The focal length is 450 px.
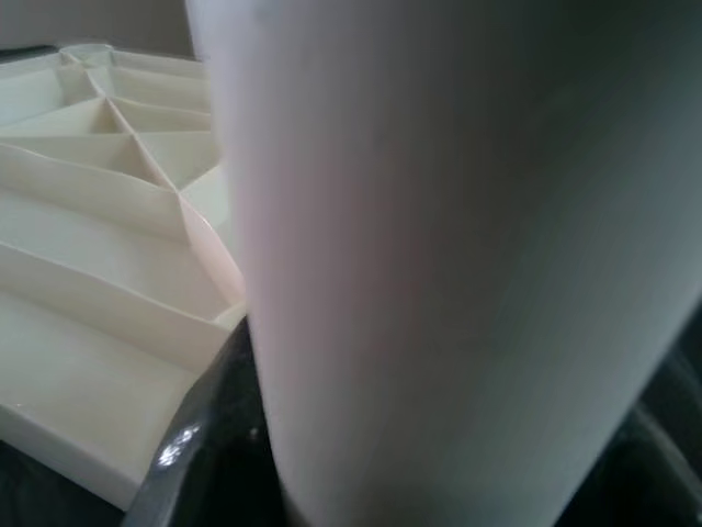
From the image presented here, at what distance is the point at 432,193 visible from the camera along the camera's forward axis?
44 millimetres

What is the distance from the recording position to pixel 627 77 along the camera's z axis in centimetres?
3.9

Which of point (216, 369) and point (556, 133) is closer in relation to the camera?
point (556, 133)

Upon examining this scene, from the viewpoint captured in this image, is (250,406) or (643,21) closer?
(643,21)

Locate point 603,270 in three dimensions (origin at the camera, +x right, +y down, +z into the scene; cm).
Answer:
(2.7, 0.1, 4.7)

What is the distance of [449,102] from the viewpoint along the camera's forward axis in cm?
4.1

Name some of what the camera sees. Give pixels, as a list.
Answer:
- ribbed underside [99,220]

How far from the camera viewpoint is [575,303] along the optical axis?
0.048 metres

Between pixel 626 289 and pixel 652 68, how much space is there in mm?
23

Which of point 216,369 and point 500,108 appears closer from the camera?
point 500,108

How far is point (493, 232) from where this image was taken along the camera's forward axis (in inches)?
1.77

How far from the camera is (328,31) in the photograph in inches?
1.62

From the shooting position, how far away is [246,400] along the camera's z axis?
5.9 centimetres

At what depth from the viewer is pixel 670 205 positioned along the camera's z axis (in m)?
0.045

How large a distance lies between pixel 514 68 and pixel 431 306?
0.082ft

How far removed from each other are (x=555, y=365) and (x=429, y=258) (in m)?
0.021

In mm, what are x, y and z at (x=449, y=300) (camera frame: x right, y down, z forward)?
(11, 5, 49)
